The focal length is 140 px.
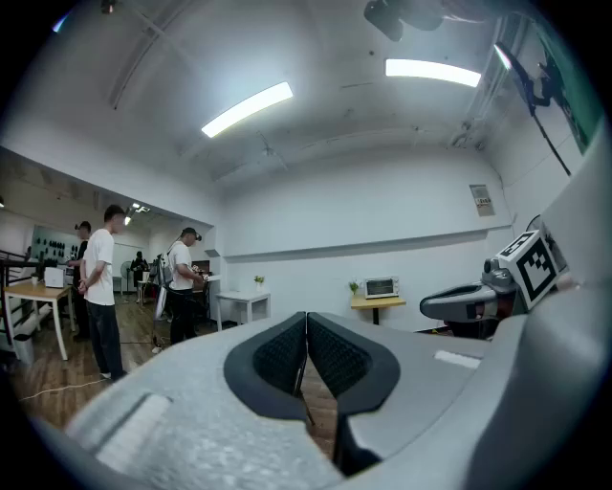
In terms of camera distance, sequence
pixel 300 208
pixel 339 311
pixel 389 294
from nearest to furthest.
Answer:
pixel 389 294 < pixel 339 311 < pixel 300 208

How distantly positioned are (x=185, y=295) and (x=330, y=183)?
281.3cm

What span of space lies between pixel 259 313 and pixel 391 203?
9.807 ft

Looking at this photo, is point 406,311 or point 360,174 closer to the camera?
point 406,311

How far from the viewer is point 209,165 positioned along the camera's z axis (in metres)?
2.580

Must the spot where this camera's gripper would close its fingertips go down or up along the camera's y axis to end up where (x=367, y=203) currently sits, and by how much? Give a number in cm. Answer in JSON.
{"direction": "up", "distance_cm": 67.9}

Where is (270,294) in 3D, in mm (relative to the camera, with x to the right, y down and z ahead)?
(-648, 939, 2521)

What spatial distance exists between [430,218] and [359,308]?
1743mm

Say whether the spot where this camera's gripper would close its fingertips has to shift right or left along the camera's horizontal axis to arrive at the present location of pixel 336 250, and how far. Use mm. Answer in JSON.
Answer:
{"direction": "right", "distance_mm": 480}

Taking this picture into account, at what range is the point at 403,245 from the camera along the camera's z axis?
1.960 m

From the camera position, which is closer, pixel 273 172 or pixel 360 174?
pixel 360 174

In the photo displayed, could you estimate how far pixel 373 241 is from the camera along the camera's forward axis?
201.9cm

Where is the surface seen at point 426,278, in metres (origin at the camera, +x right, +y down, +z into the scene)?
(1.808, 0.540, 1.767)

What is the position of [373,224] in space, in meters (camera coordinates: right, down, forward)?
(1.026, -0.283, 2.057)

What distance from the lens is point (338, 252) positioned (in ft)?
7.382

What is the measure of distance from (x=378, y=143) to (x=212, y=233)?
374.8cm

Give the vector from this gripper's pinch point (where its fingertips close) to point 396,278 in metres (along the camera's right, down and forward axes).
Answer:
(1.131, 0.386, 1.503)

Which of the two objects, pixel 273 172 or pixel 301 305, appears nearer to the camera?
pixel 301 305

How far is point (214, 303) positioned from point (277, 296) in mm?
1588

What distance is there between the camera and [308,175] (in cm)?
252.4

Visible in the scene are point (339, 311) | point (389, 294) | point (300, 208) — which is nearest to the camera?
point (389, 294)

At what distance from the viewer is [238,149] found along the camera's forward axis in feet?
7.582

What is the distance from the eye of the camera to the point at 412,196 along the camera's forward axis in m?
1.912

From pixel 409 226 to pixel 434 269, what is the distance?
2.544 ft

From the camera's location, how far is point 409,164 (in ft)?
6.465

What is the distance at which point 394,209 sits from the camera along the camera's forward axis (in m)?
1.984

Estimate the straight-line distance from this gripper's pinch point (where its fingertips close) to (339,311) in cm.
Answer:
228.5
